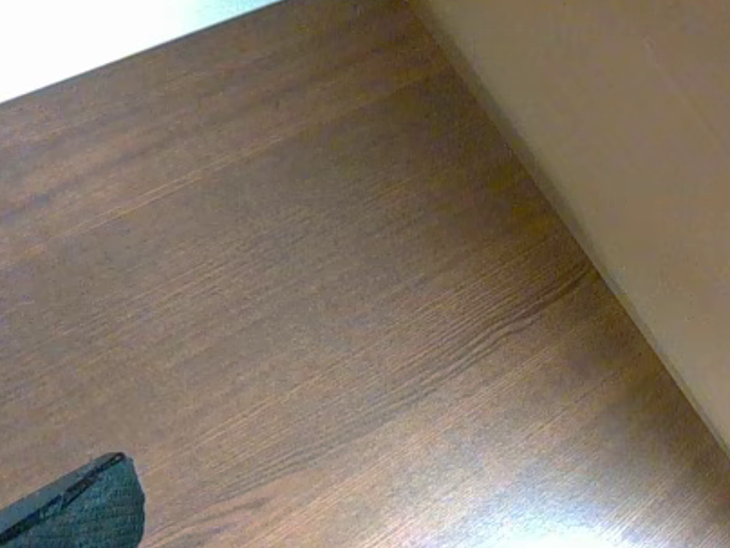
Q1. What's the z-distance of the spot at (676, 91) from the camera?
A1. The spot at (676, 91) sits about 42.1 centimeters away.

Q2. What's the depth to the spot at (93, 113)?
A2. I'd estimate 56.5 centimeters.

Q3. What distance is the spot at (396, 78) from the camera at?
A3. It's roughly 61.7 centimeters from the lens.

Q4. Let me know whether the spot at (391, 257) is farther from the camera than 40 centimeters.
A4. Yes.

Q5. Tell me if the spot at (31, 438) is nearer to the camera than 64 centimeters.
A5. Yes.

